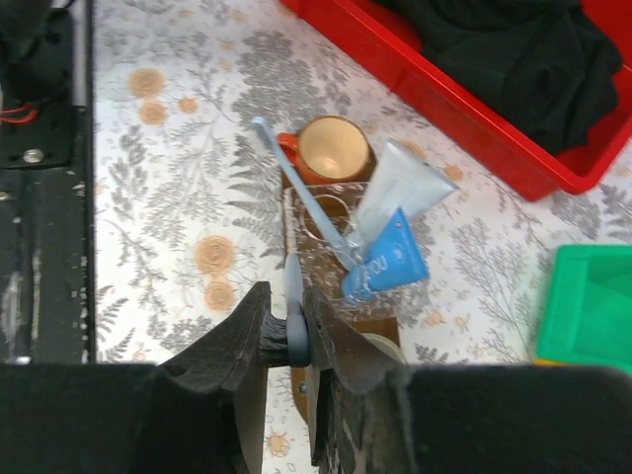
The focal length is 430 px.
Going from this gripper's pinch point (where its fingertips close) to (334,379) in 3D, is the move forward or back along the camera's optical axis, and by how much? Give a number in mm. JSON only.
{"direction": "back", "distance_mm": 79}

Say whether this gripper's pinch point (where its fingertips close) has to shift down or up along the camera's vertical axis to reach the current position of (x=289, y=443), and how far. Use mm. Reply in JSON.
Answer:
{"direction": "down", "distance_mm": 163}

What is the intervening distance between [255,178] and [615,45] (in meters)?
0.465

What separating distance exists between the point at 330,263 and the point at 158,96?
0.287 meters

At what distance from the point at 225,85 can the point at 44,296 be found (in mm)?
289

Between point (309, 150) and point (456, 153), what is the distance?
0.203 meters

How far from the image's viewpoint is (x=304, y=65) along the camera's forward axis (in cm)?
50.2

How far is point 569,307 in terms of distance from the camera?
411mm

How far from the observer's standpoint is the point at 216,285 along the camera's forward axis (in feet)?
1.334

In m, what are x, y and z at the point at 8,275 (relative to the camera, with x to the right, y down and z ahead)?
(-0.286, 0.035, 0.376)

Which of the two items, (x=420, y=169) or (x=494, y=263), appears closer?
(x=420, y=169)

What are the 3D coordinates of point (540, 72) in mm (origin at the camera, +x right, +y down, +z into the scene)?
(224, -164, 440)

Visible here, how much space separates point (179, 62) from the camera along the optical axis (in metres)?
0.478

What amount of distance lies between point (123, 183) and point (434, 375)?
44.5 cm

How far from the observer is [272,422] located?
14.83 inches

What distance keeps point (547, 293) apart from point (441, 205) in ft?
0.462

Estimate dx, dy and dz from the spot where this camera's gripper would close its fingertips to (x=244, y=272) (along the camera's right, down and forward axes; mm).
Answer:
(-60, 14, 266)

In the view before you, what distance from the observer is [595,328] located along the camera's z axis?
452 mm

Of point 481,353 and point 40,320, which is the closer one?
point 40,320

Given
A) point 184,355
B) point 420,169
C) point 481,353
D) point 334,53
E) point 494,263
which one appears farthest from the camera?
point 334,53

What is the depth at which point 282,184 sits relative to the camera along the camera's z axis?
427mm

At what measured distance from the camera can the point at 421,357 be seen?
1.363ft

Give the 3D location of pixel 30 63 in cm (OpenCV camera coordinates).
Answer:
(-26.8, -16.2, 38.1)

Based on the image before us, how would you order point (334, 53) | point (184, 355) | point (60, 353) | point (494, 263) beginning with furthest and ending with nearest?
point (334, 53), point (494, 263), point (60, 353), point (184, 355)

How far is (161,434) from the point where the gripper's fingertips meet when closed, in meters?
0.112

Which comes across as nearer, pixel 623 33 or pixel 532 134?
pixel 532 134

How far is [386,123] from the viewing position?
0.493 m
